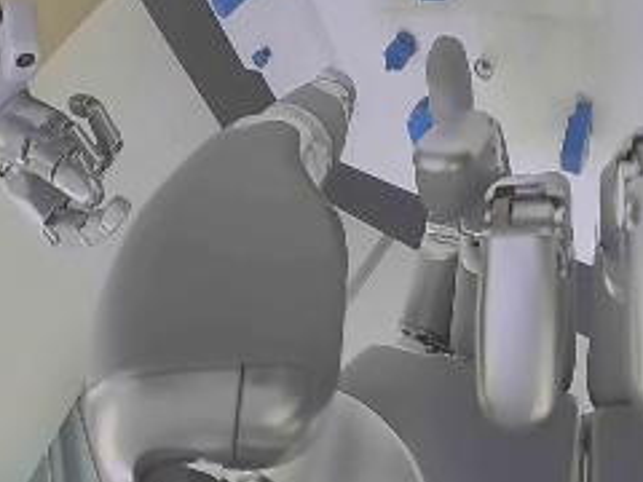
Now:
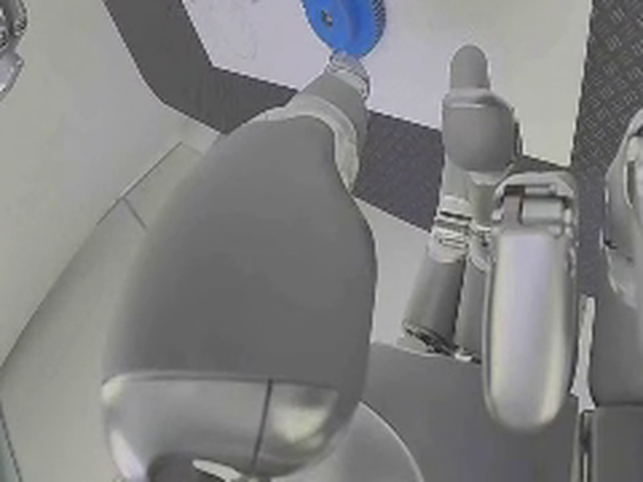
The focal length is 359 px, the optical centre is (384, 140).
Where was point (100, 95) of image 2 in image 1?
[178, 139]
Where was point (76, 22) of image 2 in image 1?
[150, 72]
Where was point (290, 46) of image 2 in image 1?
[397, 166]
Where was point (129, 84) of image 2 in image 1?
[206, 126]
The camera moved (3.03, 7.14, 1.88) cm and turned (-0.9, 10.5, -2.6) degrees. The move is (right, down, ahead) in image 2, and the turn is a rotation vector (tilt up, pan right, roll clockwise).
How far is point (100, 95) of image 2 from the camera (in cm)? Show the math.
Same point in image 1: (178, 139)
Lens distortion: too large to triangulate
Depth by eye ≈ 111.5 cm
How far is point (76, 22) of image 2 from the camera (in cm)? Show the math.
Same point in image 1: (150, 72)
Lens distortion: too large to triangulate
Depth by eye ≈ 101.1 cm
